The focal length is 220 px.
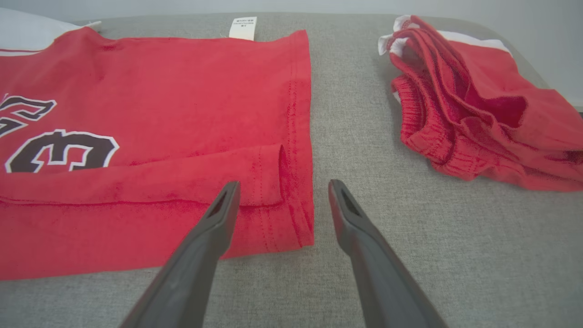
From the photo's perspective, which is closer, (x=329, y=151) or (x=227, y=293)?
(x=227, y=293)

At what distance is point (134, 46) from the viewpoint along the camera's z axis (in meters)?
0.23

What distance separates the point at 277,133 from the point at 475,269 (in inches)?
6.42

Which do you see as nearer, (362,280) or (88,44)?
(362,280)

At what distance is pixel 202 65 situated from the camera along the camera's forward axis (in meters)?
0.22

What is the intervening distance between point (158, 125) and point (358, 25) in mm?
262

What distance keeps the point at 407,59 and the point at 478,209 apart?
0.13 meters

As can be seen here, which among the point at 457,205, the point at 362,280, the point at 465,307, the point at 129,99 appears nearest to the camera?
the point at 362,280

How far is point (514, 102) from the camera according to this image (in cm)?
12.0

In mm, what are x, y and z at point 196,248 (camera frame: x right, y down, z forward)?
(-31, 22, 72)

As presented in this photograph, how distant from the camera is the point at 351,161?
170 millimetres

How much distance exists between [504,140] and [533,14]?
1.909 feet

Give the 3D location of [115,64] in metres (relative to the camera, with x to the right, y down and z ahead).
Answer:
(-0.176, -0.117, 0.218)

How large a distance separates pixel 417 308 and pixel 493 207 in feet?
0.51

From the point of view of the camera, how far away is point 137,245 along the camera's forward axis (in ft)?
0.45

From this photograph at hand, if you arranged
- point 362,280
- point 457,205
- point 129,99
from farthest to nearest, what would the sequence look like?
1. point 129,99
2. point 457,205
3. point 362,280

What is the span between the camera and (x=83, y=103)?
0.19 meters

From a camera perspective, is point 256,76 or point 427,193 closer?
point 427,193

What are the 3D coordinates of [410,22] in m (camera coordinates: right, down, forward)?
(0.104, -0.139, 0.191)

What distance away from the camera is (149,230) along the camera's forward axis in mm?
141

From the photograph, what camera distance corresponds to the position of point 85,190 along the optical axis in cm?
14.1

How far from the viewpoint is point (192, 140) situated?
173mm

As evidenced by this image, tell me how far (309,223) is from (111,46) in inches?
10.71
